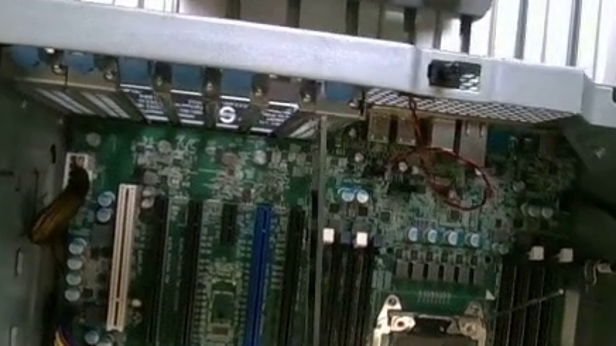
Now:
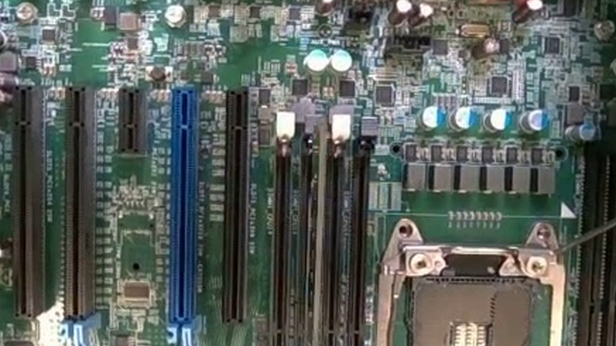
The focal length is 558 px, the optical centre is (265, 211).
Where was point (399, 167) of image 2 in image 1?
[391, 262]
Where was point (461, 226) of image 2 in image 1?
[425, 301]
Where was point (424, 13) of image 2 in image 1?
[415, 172]
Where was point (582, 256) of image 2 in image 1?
[497, 324]
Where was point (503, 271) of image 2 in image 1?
[449, 331]
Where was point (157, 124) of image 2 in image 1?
[242, 225]
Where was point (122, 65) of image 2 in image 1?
[223, 185]
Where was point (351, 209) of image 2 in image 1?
[360, 286]
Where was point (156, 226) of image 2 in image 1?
[236, 290]
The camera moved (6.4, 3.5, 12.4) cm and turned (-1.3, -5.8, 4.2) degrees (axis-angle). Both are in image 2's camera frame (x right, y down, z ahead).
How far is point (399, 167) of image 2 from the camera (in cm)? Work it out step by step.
In image 1: (391, 262)
Lens distortion: small
Without the rotation = (391, 262) rotated by (1.3, 5.8, -4.2) degrees = (455, 239)
Disparity in y = 239 − 167 = 72 px
Pixels from centre = 239 − 211 = 28 px
Depth = (focal length × move down − pixels from centre × move ahead) / disparity = (558 × 3.5 − 28 × 12.4) / 72 = (1953 − 347.2) / 72 = 1605.8 / 72 = 22.3 cm
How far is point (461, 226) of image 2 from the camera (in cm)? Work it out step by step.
In image 1: (425, 301)
Lens distortion: small
Without the rotation = (425, 301) rotated by (1.3, 5.8, -4.2) degrees = (494, 277)
Disparity in y = 277 − 226 = 51 px
Pixels from centre = 277 − 211 = 66 px
Depth = (focal length × move down − pixels from centre × move ahead) / disparity = (558 × 3.5 − 66 × 12.4) / 51 = (1953 − 818.4) / 51 = 1134.6 / 51 = 22.2 cm
